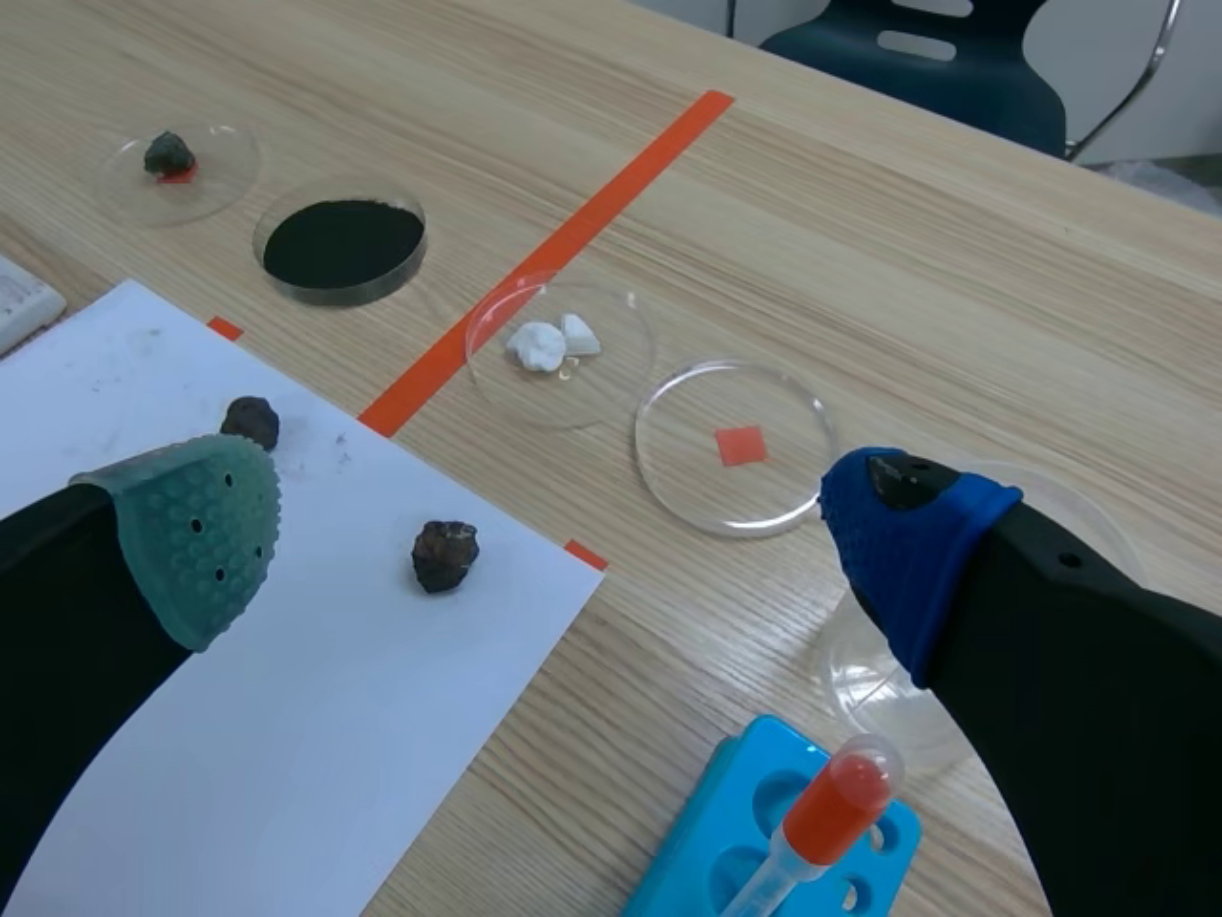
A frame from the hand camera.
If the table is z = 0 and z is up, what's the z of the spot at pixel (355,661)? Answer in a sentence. Its height is 0.0cm.
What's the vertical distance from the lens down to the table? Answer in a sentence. The camera is at 28.3cm.
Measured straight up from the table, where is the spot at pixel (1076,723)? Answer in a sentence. Its height is 20.8cm.
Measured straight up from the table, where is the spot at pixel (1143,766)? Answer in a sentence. Its height is 21.4cm.
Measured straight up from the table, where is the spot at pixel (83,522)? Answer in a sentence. It's 21.1cm up.
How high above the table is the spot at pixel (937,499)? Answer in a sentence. Its height is 20.3cm.
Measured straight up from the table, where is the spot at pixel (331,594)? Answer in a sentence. It's 0.0cm up.
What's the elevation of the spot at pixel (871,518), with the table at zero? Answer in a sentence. It's 19.0cm up.
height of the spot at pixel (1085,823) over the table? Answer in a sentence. Its height is 20.3cm.
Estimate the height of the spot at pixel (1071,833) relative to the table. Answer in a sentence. It's 20.0cm up.
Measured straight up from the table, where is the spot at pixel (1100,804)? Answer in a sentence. It's 20.6cm up.
